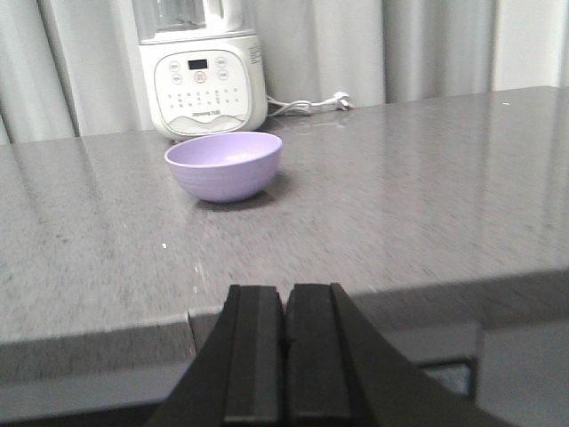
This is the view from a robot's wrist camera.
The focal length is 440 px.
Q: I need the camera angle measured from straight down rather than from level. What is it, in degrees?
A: About 65°.
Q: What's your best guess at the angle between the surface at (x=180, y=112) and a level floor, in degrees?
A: About 88°.
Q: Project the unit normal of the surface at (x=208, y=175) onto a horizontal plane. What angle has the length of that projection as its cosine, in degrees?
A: About 13°.
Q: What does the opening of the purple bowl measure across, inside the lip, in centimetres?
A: About 13 centimeters.
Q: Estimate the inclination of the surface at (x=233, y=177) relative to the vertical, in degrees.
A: About 15°.
